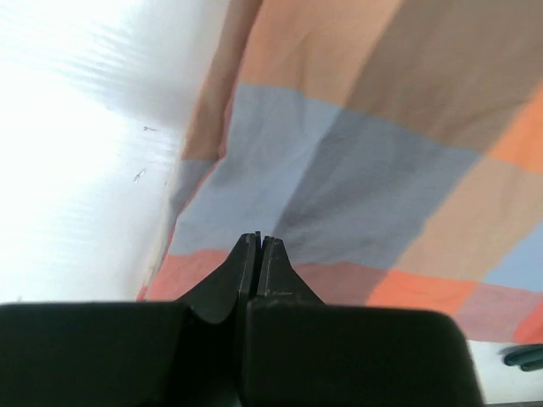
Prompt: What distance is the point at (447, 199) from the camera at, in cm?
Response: It's roughly 22 cm from the lens.

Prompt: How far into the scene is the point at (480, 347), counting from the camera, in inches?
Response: Somewhere near 15 in.

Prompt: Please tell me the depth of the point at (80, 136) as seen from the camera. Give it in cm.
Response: 15 cm or so.

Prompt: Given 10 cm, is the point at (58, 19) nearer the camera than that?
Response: no

